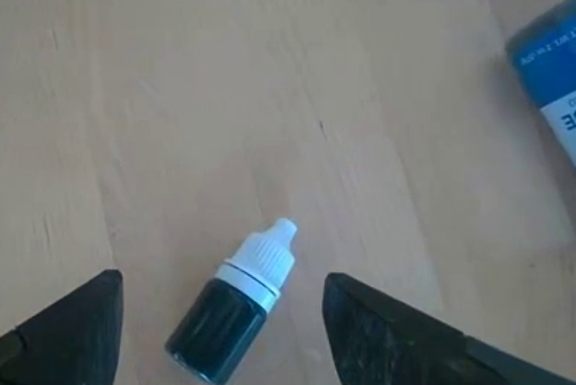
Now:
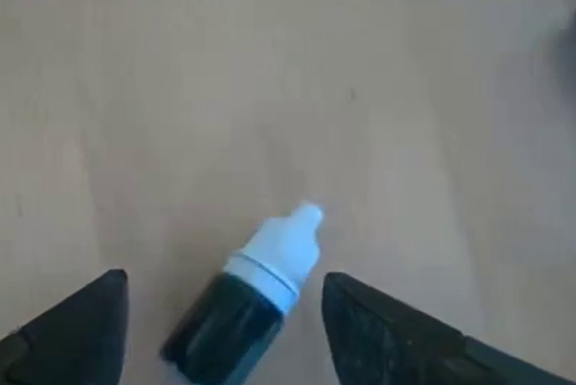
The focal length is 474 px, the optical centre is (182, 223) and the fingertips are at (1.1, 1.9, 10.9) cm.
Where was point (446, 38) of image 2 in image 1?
[397, 71]
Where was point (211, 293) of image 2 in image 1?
[206, 295]
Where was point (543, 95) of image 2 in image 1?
[483, 115]
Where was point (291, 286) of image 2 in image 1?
[272, 289]
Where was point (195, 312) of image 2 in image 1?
[194, 311]
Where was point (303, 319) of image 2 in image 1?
[286, 317]
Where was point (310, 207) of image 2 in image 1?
[286, 222]
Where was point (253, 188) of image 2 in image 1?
[239, 206]
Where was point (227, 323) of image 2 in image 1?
[219, 321]
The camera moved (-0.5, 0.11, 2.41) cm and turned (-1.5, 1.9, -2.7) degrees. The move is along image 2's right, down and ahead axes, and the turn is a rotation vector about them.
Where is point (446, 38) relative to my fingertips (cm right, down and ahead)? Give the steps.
In image 1: (397, 71)
Lens distortion: small
With the camera's turn undone = (397, 71) rotated by (1.5, -1.9, 2.7) degrees = (387, 69)
Disparity in x = 387 - 446 = -59 px
Pixels from centre = 387 - 182 = 205 px
Depth = (focal length * move right - pixels from centre * move ahead) / disparity = (474 * (-0.5) - 205 * 2.41) / (-59) = (-237 - 494.05) / (-59) = -731.05 / (-59) = 12.4 cm
Right of the camera = (x - centre x) * depth / focal length = (446 - 182) * 12.4 / 474 = 6.9 cm
Down from the camera = (y - centre y) * depth / focal length = (38 - 223) * 12.4 / 474 = -4.8 cm
Offset = (right, down, depth) - fingertips = (6.9, -4.8, 12.4) - (1.1, 1.9, 10.9) = (5.8, -6.7, 1.5) cm
Between the fingers? no
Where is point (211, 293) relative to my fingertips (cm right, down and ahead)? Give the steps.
In image 1: (206, 295)
Lens distortion: small
With the camera's turn undone = (206, 295) rotated by (1.5, -1.9, 2.7) degrees = (187, 283)
Disparity in x = 187 - 211 = -24 px
Pixels from centre = 187 - 182 = 5 px
Depth = (focal length * move right - pixels from centre * move ahead) / disparity = (474 * (-0.5) - 5 * 2.41) / (-24) = (-237 - 12.05) / (-24) = -249.05 / (-24) = 10.4 cm
Right of the camera = (x - centre x) * depth / focal length = (211 - 182) * 10.4 / 474 = 0.6 cm
Down from the camera = (y - centre y) * depth / focal length = (293 - 223) * 10.4 / 474 = 1.5 cm
Offset = (right, down, depth) - fingertips = (0.6, 1.5, 10.4) - (1.1, 1.9, 10.9) = (-0.5, -0.4, -0.5) cm
Between the fingers? yes
